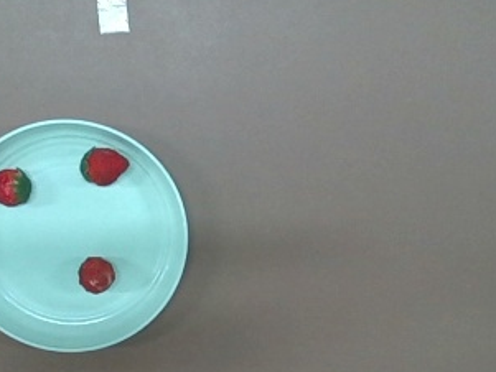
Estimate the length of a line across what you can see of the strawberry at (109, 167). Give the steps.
Actual size ≈ 3.7 cm
Edges: (81, 167), (127, 167)
Apparent size = 127 - 81 = 46 px
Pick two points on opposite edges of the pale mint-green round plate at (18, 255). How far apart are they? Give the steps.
Actual size ≈ 19.7 cm
Edges: (68, 120), (68, 351)
Apparent size = 351 - 120 = 231 px
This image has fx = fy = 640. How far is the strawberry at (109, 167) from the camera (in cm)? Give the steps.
Depth = focal length × actual size / apparent size = 640 × 3.7 / 46 = 51.5 cm
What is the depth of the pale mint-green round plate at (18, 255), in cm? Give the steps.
Depth = focal length × actual size / apparent size = 640 × 19.7 / 231 = 54.6 cm
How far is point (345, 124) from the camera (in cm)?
54.4
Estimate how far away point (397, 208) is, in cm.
55.9
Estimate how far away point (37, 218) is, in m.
0.55
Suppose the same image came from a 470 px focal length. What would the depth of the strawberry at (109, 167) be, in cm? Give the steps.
Depth = focal length × actual size / apparent size = 470 × 3.7 / 46 = 37.8 cm
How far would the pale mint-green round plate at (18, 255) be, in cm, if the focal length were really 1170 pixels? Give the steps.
Depth = focal length × actual size / apparent size = 1170 × 19.7 / 231 = 99.8 cm
